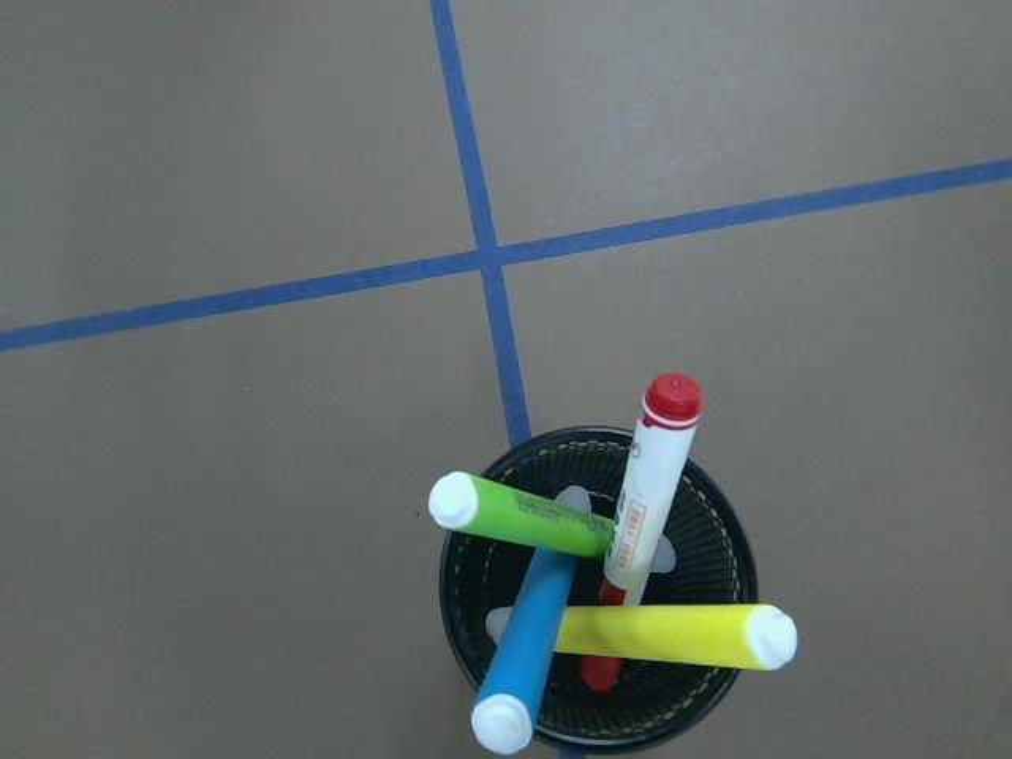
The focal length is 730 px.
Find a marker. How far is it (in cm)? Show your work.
Location: (743, 636)
Edges: (675, 606), (675, 661)
Apparent span = 661 - 606 = 55 px
True span ~ 1.5 cm
Distance = focal length * true span / apparent span = 730 * 1.5 / 55 = 19.9 cm
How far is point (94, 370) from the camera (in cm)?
33.6
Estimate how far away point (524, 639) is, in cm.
20.3
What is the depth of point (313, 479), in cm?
31.7
